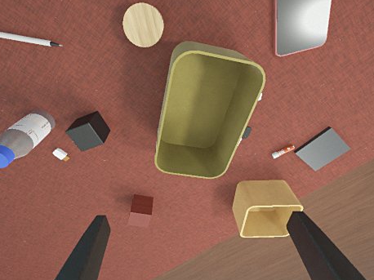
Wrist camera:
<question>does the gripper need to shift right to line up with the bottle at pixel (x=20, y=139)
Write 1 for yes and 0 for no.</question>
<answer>0</answer>
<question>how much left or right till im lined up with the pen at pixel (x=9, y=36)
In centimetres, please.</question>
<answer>Around 25.2 centimetres to the left.</answer>
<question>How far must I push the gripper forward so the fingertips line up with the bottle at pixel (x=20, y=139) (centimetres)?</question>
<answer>16.5 centimetres along the approach axis.</answer>
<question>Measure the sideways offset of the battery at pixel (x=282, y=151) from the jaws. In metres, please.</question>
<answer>Roughly 0.208 metres to the right.</answer>
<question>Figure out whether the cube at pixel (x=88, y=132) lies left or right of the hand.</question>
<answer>It's left for the cube at pixel (x=88, y=132).</answer>
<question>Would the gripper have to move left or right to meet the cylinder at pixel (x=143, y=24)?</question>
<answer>I'd say left.</answer>
